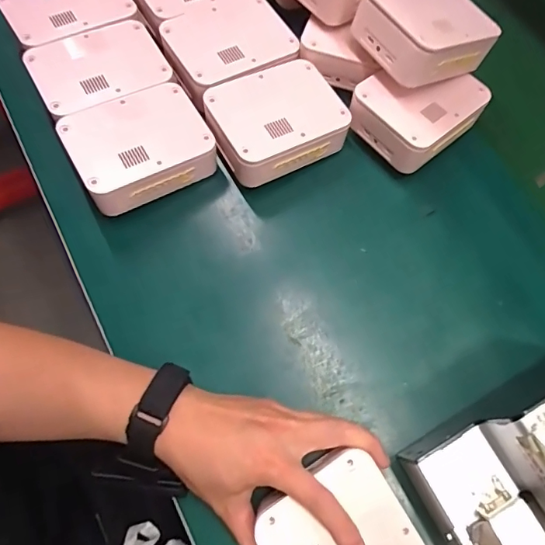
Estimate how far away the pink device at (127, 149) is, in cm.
47.2
